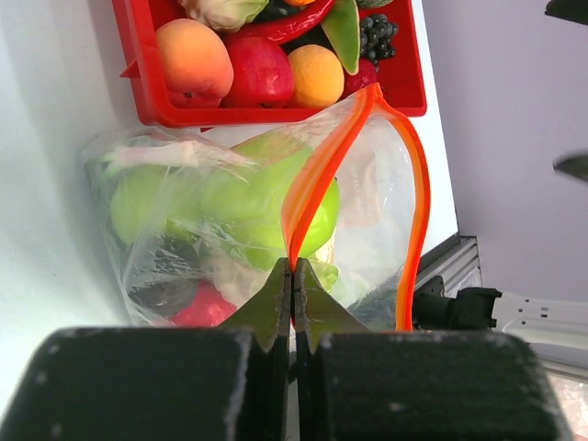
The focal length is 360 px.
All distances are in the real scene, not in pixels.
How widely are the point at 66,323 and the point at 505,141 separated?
82.3 cm

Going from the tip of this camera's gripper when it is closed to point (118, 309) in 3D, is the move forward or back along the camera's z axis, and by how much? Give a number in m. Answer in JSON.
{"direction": "forward", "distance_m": 0.168}

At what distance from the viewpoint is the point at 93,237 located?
305 millimetres

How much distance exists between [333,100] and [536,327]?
400 millimetres

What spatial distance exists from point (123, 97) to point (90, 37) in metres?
0.05

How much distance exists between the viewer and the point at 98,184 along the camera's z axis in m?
0.29

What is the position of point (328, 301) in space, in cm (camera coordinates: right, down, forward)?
(0.8, 2.1, 9.8)

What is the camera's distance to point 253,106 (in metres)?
0.35

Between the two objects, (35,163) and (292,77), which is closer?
(35,163)

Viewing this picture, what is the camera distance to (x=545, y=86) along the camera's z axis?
2.238ft

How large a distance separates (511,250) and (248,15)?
2.481ft

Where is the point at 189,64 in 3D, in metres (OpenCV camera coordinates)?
(-0.086, -0.127, 0.287)

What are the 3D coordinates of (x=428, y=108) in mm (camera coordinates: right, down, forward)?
(268, -233, 727)

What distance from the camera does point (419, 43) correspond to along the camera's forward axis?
2.340ft

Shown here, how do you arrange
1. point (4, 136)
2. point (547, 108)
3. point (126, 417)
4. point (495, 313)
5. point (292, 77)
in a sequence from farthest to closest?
point (547, 108)
point (495, 313)
point (292, 77)
point (4, 136)
point (126, 417)

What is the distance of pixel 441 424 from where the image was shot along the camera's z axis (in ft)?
0.10

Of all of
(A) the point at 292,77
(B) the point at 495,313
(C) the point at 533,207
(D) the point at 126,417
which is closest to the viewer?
(D) the point at 126,417

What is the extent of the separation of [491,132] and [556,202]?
0.19 m

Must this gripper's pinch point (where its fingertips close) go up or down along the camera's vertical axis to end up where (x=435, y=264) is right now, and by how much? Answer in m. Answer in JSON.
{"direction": "down", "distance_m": 0.067}

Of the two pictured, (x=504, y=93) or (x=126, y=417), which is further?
(x=504, y=93)

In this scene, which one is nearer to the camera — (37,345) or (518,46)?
(37,345)

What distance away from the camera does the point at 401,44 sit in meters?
0.55

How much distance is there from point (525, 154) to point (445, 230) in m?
0.22

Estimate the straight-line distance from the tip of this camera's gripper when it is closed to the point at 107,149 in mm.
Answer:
222

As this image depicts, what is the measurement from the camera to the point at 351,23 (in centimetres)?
39.8

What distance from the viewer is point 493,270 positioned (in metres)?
0.85

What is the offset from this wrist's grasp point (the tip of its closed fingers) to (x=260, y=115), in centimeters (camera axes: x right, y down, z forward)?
(-3.3, -11.9, 18.6)
